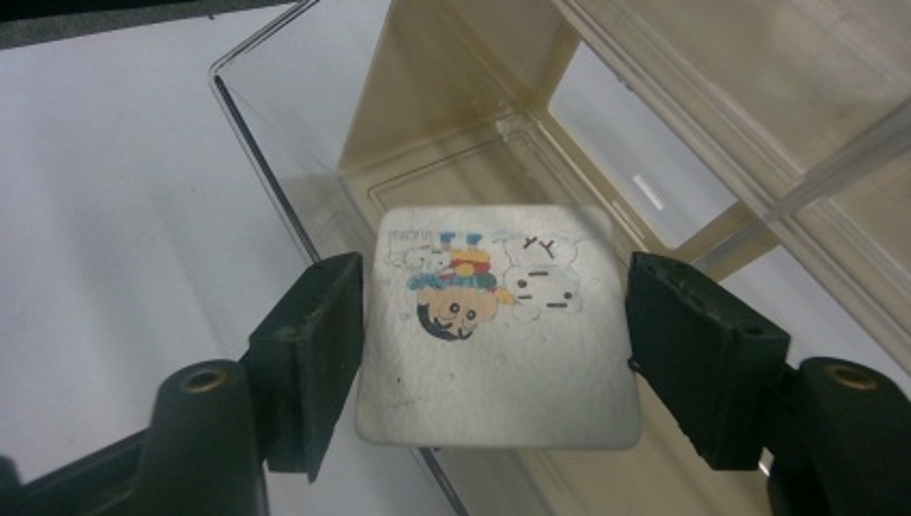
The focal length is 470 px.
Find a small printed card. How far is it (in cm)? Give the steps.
Position in the image: (495, 370)
Endpoints: (368, 327), (626, 327)
Size in the image = 626 - 368 = 258 px
Actual size ≈ 4.8 cm
Depth = focal length · actual size / size in the image = 470 · 4.8 / 258 = 8.7 cm
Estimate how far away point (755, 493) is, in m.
0.188
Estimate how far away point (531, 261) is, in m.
0.092
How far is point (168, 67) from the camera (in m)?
0.234
